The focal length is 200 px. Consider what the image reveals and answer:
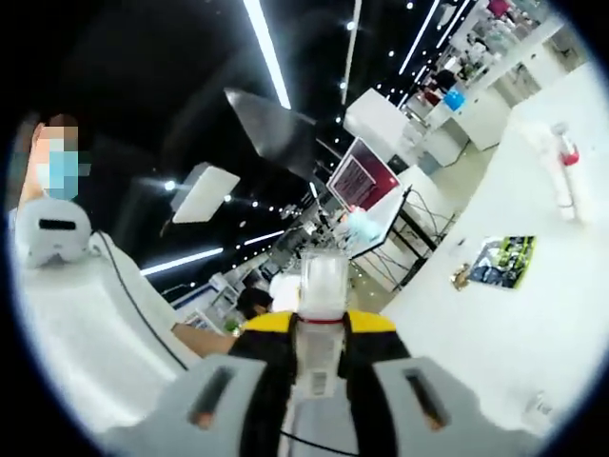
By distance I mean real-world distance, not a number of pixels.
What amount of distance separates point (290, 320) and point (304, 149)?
2.278 feet

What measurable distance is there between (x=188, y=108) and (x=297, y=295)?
2302 mm

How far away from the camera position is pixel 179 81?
1.184 metres

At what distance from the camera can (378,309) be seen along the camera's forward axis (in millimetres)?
1872

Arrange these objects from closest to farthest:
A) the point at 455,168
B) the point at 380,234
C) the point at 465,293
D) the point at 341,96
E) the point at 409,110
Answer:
the point at 465,293 → the point at 380,234 → the point at 455,168 → the point at 341,96 → the point at 409,110

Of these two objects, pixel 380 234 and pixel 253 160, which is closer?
pixel 380 234

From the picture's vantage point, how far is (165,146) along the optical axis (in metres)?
1.633

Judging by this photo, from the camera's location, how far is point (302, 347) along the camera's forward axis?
0.100 meters

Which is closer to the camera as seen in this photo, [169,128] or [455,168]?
[169,128]

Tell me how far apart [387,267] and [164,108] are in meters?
2.765

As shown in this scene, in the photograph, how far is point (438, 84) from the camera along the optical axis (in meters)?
3.301

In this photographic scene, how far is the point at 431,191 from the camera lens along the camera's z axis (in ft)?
6.110

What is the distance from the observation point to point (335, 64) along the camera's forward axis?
2724 millimetres

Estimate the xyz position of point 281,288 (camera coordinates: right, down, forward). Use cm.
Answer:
(-4.3, 7.7, 22.6)

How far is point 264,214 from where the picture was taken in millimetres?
5078

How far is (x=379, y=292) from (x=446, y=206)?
4.147ft

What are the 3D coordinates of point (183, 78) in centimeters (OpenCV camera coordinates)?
(-128.5, -138.3, 119.0)
